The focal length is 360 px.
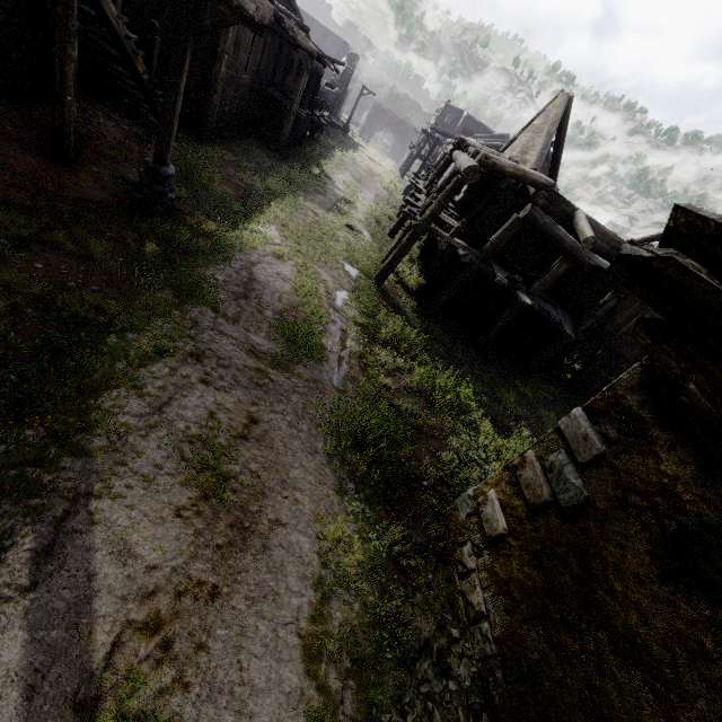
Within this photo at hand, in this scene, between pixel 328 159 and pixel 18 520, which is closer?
pixel 18 520

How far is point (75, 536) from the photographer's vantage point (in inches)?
136

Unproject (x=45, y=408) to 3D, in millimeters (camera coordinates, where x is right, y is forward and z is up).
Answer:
(-3777, 4324, -574)

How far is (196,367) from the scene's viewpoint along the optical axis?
233 inches

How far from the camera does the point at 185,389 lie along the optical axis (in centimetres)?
546

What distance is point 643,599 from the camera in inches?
132

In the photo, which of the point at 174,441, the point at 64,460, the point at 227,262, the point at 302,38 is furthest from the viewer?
the point at 302,38

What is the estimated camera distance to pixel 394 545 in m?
5.42

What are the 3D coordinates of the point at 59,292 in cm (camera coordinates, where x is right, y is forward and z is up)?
(-488, 583, 110)

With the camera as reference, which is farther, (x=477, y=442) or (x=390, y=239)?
(x=390, y=239)

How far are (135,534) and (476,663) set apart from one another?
4.44m

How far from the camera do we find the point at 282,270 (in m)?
10.2

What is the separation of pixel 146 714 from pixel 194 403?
341 centimetres

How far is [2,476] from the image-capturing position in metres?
3.61

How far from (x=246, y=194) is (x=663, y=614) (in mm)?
15034

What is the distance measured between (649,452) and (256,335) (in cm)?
647

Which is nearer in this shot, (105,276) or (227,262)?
(105,276)

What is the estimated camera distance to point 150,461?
4.41m

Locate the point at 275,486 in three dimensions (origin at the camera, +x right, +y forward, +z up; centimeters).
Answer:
(-118, 501, -175)

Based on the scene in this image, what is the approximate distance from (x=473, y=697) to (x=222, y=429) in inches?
183

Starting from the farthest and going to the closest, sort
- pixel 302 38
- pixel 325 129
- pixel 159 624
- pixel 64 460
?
pixel 325 129, pixel 302 38, pixel 64 460, pixel 159 624

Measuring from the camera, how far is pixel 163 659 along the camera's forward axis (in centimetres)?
313

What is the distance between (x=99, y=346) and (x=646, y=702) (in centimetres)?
742
